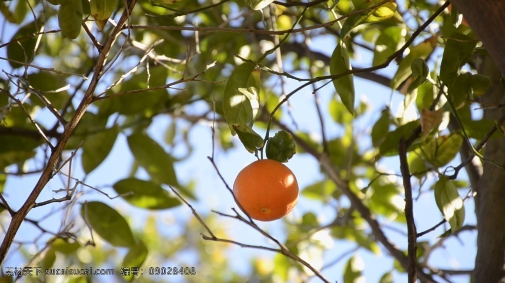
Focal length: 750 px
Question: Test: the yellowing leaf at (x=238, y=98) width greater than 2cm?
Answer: yes

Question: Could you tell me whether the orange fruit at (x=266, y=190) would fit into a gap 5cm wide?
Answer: no

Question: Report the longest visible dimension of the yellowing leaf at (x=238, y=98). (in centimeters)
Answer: 7.7

